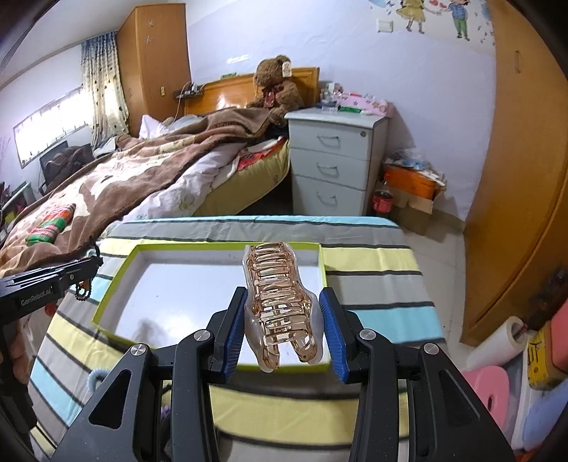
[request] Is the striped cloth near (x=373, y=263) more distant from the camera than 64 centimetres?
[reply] No.
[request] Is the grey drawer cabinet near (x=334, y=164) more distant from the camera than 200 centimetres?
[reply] No.
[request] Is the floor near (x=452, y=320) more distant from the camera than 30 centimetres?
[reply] Yes.
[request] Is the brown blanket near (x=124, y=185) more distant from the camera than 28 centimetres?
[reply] Yes.
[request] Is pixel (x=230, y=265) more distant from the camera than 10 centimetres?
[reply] Yes.
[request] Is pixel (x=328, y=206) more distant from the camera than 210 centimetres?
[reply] No.
